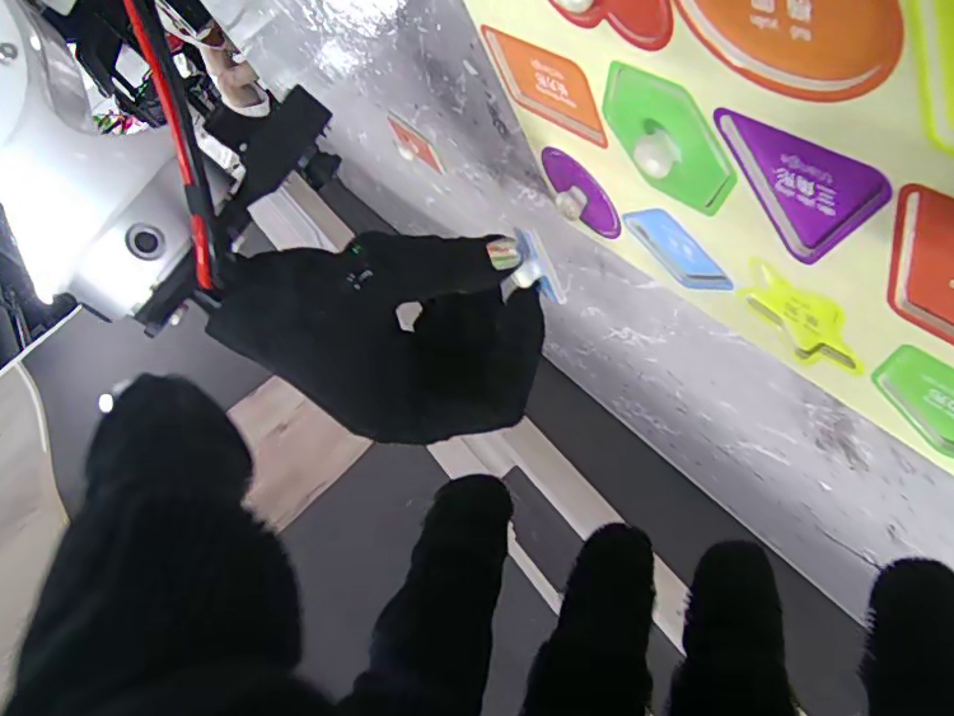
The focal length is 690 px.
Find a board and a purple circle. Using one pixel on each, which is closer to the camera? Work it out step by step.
Board: at (919, 165), depth ≈ 14.3 cm
Purple circle: at (567, 176), depth ≈ 27.7 cm
Comparison: 14.3 < 27.7
Answer: board
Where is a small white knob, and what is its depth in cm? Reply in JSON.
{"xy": [653, 150], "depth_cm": 21.7}
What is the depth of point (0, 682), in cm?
75.9
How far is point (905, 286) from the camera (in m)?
0.174
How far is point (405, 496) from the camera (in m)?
0.718
